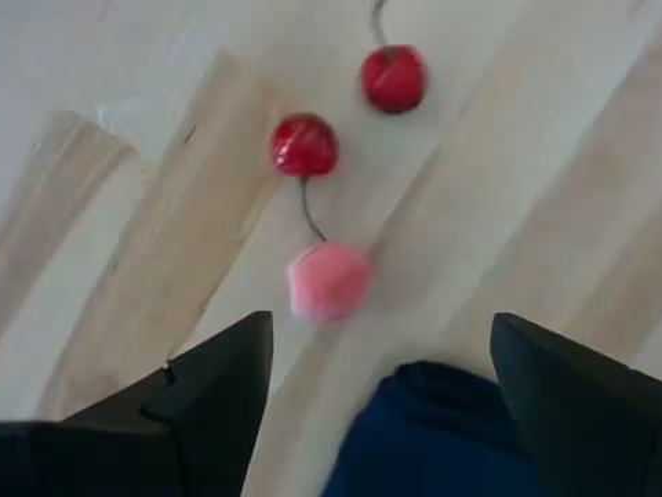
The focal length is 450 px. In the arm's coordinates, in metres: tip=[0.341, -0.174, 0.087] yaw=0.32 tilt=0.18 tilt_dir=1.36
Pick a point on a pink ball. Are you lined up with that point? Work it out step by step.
Pink ball: pixel (328, 282)
Spot straight below the gripper: (348, 257)
Offset right in the picture ≈ -0.009 m
Offset up in the picture ≈ -0.011 m
Picture right, in the arm's axes = (cos(yaw), sin(yaw)) = (cos(0.32), sin(0.32)) = (0.949, 0.315)
Picture up, in the arm's axes = (-sin(yaw), cos(yaw)) = (-0.315, 0.949)
Move = offset right * picture right + offset up * picture up = -0.009 * (0.949, 0.315) + (-0.011) * (-0.315, 0.949) = (-0.005, -0.013) m
Goal = tip + move = (0.341, -0.174) + (-0.005, -0.013) = (0.336, -0.187) m
Length of the move = sqrt((-0.005)^2 + (-0.013)^2) = 0.014 m
Lined up (within 0.02 m)? 0.014 < 0.02, so yes
